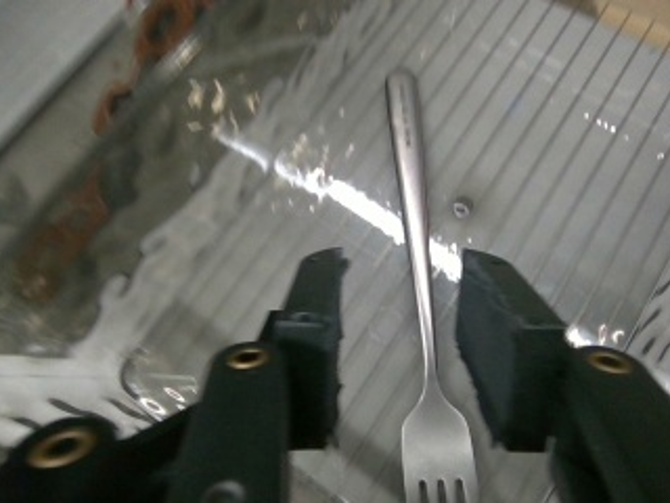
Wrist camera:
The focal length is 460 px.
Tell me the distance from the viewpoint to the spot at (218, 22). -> Around 8.2 inches.
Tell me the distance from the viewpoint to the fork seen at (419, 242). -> Around 6.7 inches.
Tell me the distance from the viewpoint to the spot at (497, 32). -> Around 7.7 inches.
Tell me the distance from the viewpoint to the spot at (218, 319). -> Around 6.9 inches.
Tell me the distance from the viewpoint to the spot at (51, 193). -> Around 7.7 inches.
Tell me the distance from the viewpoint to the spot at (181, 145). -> Around 7.6 inches.
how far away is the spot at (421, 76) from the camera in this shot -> The depth is 7.6 inches.
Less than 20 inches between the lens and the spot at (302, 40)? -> Yes
